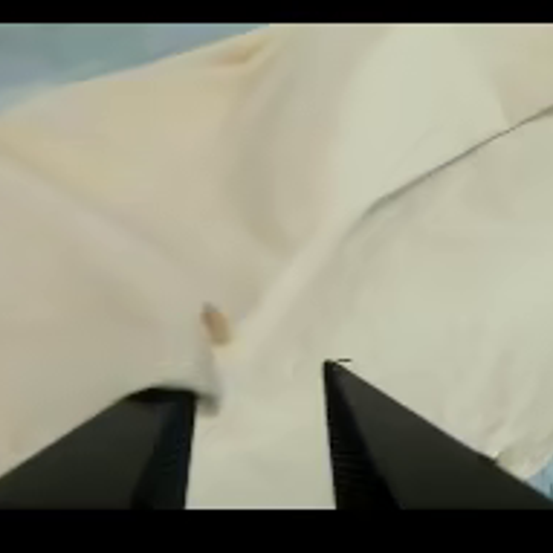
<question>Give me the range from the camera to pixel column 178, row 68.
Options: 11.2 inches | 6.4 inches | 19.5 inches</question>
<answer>11.2 inches</answer>
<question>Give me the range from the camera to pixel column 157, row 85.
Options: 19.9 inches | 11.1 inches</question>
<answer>11.1 inches</answer>
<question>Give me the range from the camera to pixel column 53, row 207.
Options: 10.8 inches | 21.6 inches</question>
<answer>10.8 inches</answer>
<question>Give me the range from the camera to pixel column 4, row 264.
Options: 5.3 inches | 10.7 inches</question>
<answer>10.7 inches</answer>
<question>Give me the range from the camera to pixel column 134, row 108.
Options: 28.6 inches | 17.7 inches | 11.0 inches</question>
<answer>11.0 inches</answer>
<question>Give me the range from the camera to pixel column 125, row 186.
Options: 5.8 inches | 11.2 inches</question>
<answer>11.2 inches</answer>
